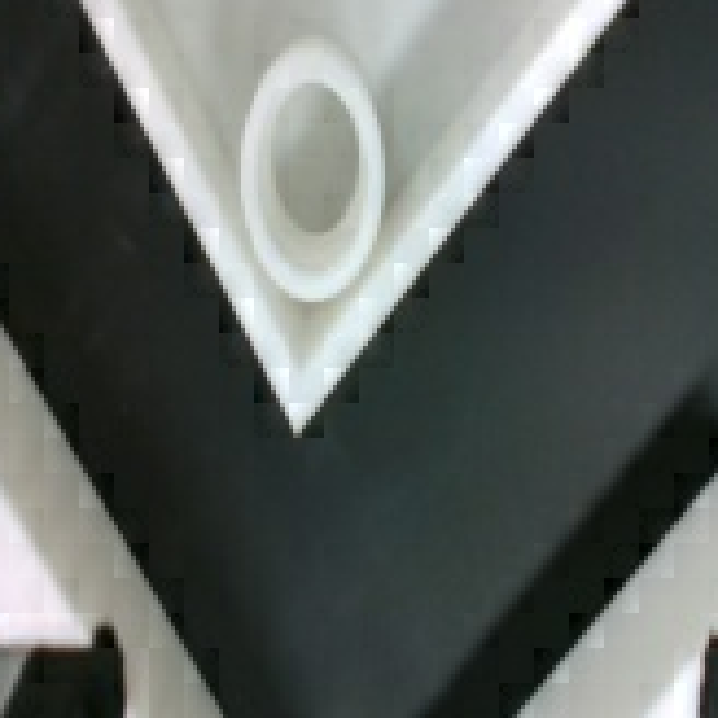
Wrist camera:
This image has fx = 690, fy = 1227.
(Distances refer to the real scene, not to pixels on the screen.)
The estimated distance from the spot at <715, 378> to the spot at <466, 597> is 8.0 centimeters.
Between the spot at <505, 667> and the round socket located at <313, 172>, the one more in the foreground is the round socket located at <313, 172>.
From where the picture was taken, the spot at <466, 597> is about 20.9 centimeters away.
